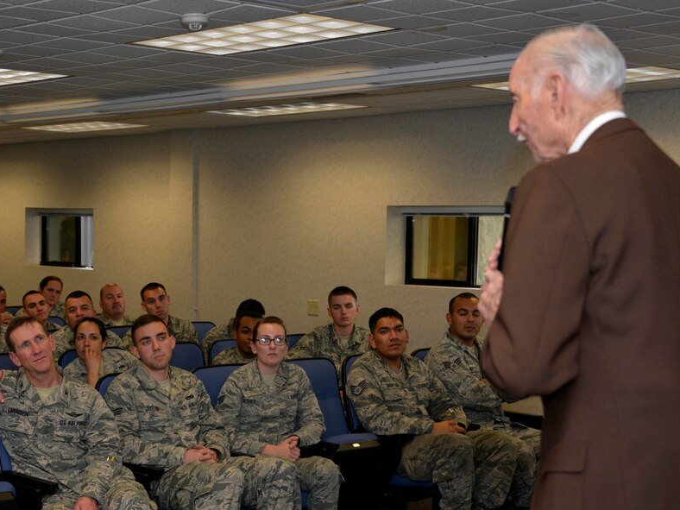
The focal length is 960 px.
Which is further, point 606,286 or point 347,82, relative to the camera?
point 347,82

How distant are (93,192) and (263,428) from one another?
24.4ft

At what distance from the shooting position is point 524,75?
4.61 feet

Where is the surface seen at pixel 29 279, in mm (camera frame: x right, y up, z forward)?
(-4039, -315, 12493)

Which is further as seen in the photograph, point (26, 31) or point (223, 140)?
point (223, 140)

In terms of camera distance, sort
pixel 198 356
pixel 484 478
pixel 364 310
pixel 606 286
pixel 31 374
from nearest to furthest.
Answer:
pixel 606 286 → pixel 31 374 → pixel 484 478 → pixel 198 356 → pixel 364 310

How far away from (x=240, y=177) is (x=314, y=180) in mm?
1043

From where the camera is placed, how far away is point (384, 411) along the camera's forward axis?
16.8 ft

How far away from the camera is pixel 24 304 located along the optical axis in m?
7.72

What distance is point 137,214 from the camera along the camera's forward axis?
11.1 m

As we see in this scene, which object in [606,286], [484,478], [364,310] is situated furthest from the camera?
[364,310]

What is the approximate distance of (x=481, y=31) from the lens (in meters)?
5.12

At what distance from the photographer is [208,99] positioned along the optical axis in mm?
7672

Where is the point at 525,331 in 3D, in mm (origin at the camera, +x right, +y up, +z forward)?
(246, -102, 1279)

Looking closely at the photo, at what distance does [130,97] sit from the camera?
8.01 meters

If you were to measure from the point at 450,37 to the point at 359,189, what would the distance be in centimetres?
378

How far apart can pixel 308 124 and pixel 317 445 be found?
5.18 m

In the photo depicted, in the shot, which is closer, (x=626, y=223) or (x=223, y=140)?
(x=626, y=223)

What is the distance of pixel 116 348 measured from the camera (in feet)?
20.1

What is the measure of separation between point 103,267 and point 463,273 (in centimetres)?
502

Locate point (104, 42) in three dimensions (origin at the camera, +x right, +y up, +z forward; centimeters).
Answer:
(-137, 124, 559)

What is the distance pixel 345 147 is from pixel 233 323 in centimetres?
243

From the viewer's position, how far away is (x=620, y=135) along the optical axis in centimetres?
138
